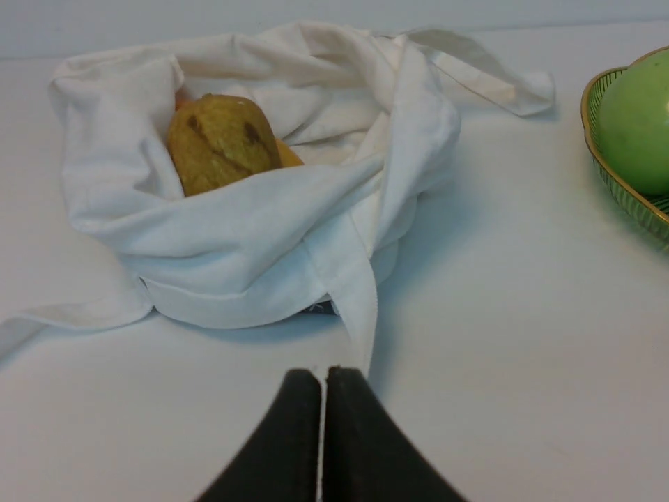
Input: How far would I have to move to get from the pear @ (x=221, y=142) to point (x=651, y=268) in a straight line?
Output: 0.230 meters
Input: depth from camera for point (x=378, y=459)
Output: 0.083 meters
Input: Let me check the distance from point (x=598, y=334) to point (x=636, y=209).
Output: 0.078 meters
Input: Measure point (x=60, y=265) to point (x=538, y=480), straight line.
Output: 0.258 meters
